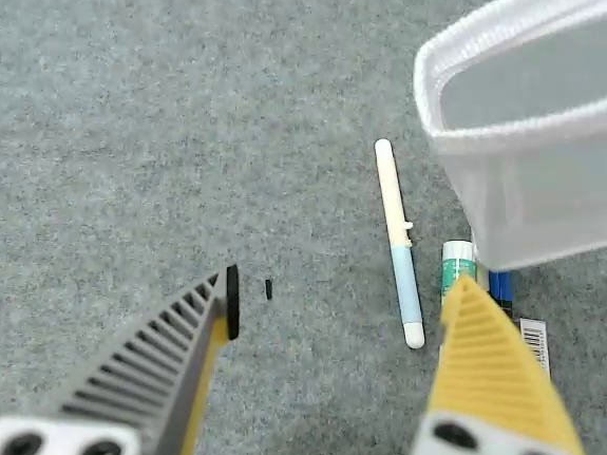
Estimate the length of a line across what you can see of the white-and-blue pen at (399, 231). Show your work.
Real size ≈ 14.4 cm
Edges: (385, 139), (418, 347)
Size in pixels = sqrt((418 - 385)^2 + (347 - 139)^2) = 211 px
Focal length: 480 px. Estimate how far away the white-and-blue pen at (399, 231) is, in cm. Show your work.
Depth = focal length * real size / size in pixels = 480 * 14.4 / 211 = 32.8 cm
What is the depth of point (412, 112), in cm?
36.0
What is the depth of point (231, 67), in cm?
37.0
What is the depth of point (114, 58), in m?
0.371
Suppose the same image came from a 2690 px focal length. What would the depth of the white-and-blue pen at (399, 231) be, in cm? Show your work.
Depth = focal length * real size / size in pixels = 2690 * 14.4 / 211 = 183.6 cm
